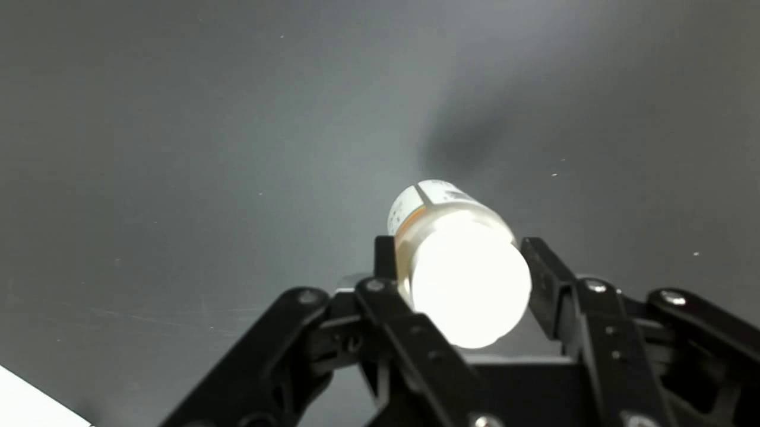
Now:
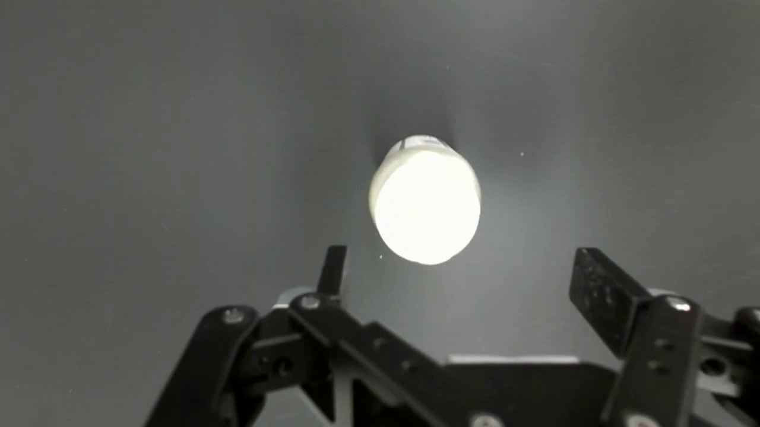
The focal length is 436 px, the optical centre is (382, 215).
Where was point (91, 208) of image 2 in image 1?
out of view
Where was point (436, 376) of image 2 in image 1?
on the gripper
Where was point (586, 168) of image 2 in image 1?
[302, 217]
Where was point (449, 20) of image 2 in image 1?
[238, 85]
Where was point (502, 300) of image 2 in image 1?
[228, 281]
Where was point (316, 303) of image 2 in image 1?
on the gripper
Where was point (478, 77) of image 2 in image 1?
[247, 129]
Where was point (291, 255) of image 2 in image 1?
[101, 192]
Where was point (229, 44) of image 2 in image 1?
[98, 39]
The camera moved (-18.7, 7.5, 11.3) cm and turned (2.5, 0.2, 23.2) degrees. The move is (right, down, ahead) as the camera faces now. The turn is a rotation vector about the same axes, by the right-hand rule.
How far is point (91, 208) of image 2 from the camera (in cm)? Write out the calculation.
In image 1: out of view, so can't triangulate
Estimated depth ≈ 29.0 cm
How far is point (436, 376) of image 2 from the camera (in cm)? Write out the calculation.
In image 1: it moves with the camera, so can't triangulate
Estimated depth ≈ 8.2 cm
